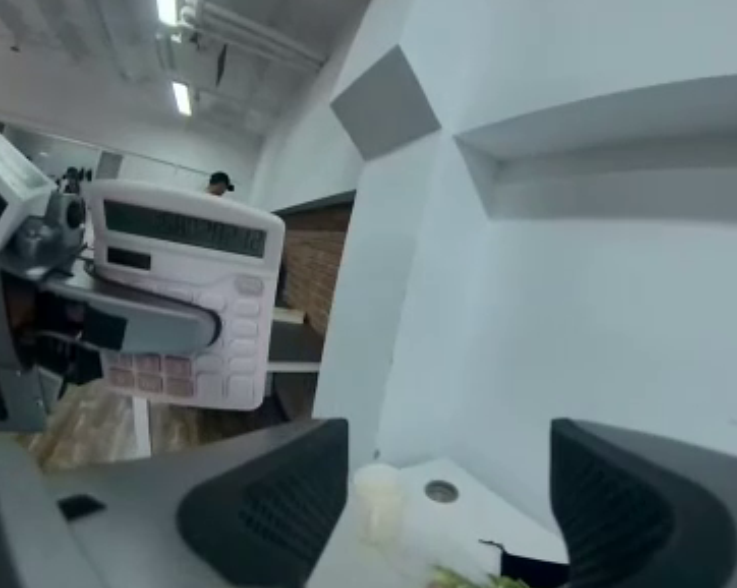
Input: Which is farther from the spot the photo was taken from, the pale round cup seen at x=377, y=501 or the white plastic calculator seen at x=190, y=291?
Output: The pale round cup.
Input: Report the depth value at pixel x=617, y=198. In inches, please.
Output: 16 in.
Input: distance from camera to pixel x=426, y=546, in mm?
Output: 408 mm.
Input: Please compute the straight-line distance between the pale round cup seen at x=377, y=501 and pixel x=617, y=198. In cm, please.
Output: 64 cm.
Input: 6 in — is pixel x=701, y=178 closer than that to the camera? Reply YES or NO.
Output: NO.
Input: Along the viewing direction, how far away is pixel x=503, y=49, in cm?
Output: 48 cm.
